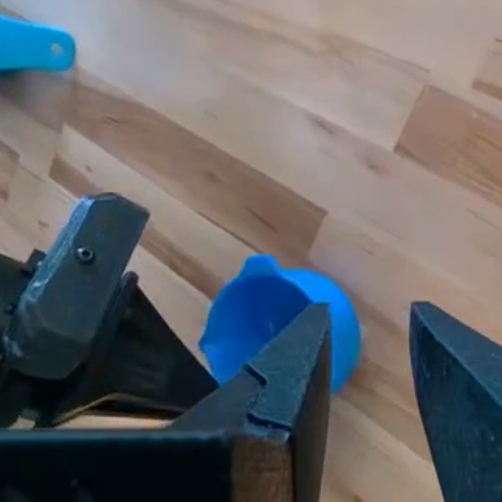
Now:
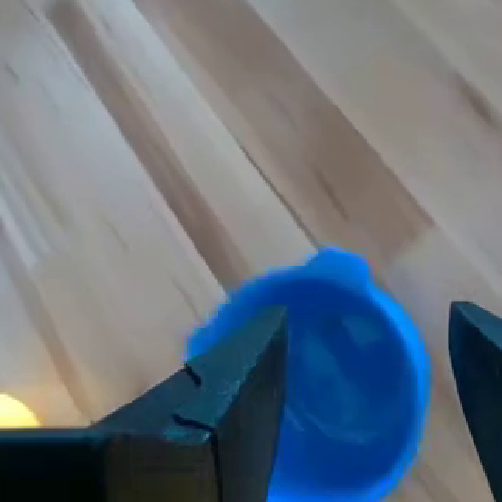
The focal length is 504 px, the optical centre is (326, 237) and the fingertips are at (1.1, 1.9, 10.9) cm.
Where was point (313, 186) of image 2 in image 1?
[248, 219]
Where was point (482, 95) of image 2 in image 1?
[323, 118]
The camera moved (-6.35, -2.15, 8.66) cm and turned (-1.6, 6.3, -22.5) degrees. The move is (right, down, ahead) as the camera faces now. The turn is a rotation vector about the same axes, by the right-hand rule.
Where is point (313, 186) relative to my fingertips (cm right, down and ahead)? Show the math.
In image 1: (248, 219)
Lens distortion: small
Corrected for the turn = (248, 219) rotated by (1.6, -6.3, 22.5) degrees = (207, 165)
Shift in x = 207 − 313 = -106 px
Pixels from centre = 207 − 326 = -119 px
Depth = (focal length × move right − pixels from centre × move ahead) ÷ shift = (504 × (-6.35) − (-119) × 8.66) ÷ (-106) = (-3200.4 − (-1030.54)) ÷ (-106) = -2169.86 ÷ (-106) = 20.5 cm
Right of the camera = (x − centre x) × depth ÷ focal length = (313 − 326) × 20.5 ÷ 504 = -0.5 cm
Down from the camera = (y − centre y) × depth ÷ focal length = (186 − 237) × 20.5 ÷ 504 = -2.1 cm
From the fingertips = (right, down, depth) − fingertips = (-0.5, -2.1, 20.5) − (1.1, 1.9, 10.9) = (-1.6, -4.0, 9.6) cm
Between the fingers? no
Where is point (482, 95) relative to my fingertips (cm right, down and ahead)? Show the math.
In image 1: (323, 118)
Lens distortion: small
Corrected for the turn = (323, 118) rotated by (1.6, -6.3, 22.5) degrees = (318, 100)
Shift in x = 318 − 482 = -164 px
Pixels from centre = 318 − 326 = -8 px
Depth = (focal length × move right − pixels from centre × move ahead) ÷ shift = (504 × (-6.35) − (-8) × 8.66) ÷ (-164) = (-3200.4 − (-69.28)) ÷ (-164) = -3131.12 ÷ (-164) = 19.1 cm
Right of the camera = (x − centre x) × depth ÷ focal length = (482 − 326) × 19.1 ÷ 504 = 5.9 cm
Down from the camera = (y − centre y) × depth ÷ focal length = (95 − 237) × 19.1 ÷ 504 = -5.4 cm
From the fingertips = (right, down, depth) − fingertips = (5.9, -5.4, 19.1) − (1.1, 1.9, 10.9) = (4.8, -7.3, 8.2) cm
Between the fingers? no
